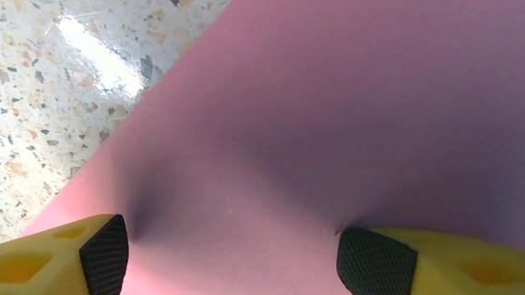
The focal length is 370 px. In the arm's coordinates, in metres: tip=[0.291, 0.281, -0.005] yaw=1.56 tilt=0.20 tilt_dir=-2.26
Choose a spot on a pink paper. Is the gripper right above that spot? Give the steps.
Pink paper: at (362, 89)
Going straight down, the gripper lands at: (246, 232)
Offset right in the picture ≈ 0.025 m
Offset up in the picture ≈ 0.040 m
Picture right, in the arm's axes = (cos(yaw), sin(yaw)) = (cos(1.56), sin(1.56)) = (0.011, 1.000)
Picture up, in the arm's axes = (-sin(yaw), cos(yaw)) = (-1.000, 0.011)
Move = offset right * picture right + offset up * picture up = 0.025 * (0.011, 1.000) + 0.040 * (-1.000, 0.011) = (-0.040, 0.025) m
New position = tip + move = (0.291, 0.281) + (-0.040, 0.025) = (0.251, 0.306) m
Distance to move = sqrt((-0.040)^2 + 0.025^2) = 0.047 m
Lined up (within 0.02 m)? 0.047 >= 0.02, so no
